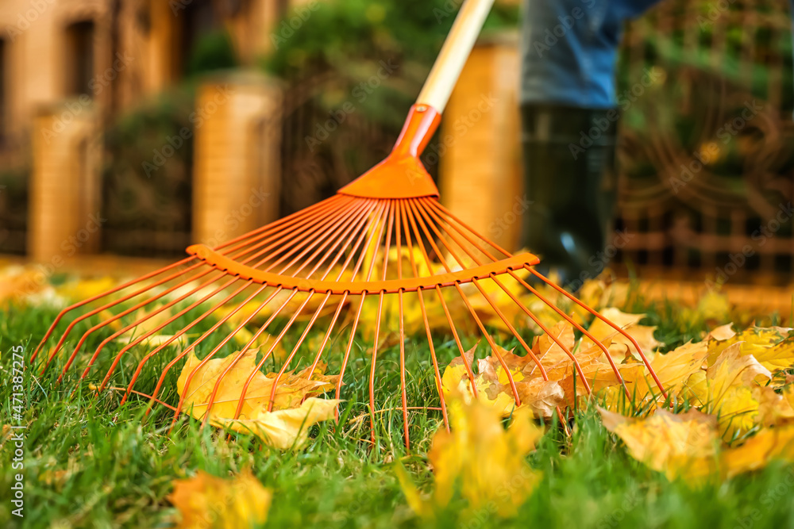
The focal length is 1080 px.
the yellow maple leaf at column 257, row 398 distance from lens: 69.5 cm.
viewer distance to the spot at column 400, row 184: 83.0 cm.
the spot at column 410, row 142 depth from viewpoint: 85.2 cm.
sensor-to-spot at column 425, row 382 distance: 75.0 cm.
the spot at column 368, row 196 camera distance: 83.4 cm.
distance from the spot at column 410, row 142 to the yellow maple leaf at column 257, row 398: 26.2 cm.
